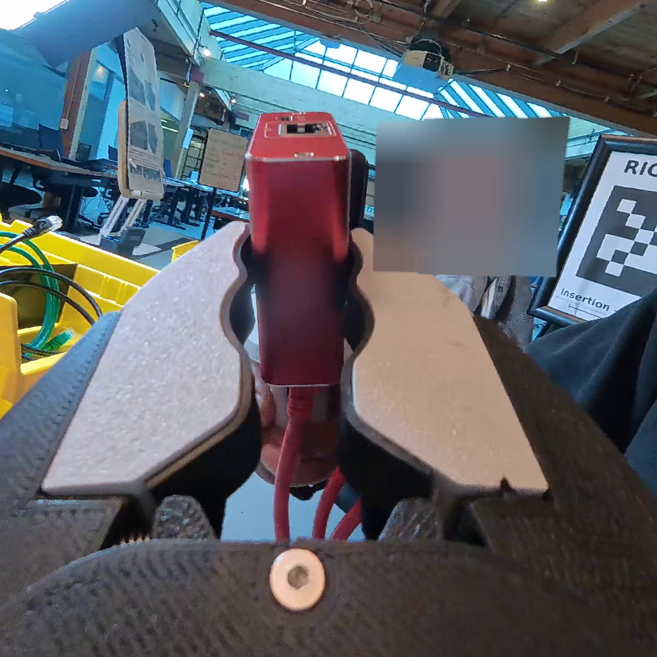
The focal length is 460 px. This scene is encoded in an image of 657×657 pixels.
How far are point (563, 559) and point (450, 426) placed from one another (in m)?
0.02

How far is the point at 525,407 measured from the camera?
0.08m

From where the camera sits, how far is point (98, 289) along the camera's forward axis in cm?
51.5

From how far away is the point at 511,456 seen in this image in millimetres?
72

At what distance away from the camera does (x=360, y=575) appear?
0.06 metres

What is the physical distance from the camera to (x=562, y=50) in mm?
4181

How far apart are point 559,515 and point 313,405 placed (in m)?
0.08

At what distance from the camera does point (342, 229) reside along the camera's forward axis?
10.8 centimetres

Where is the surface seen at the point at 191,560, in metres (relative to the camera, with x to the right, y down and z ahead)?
(-0.016, 0.025, 0.055)

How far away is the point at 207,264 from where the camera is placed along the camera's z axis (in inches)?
4.15

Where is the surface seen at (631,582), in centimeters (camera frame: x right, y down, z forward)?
(3.5, 2.9, 6.1)

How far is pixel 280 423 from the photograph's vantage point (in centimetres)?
20.2

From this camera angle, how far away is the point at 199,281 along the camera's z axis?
3.94 inches

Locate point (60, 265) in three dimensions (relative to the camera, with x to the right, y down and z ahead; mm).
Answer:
(-305, -74, 493)
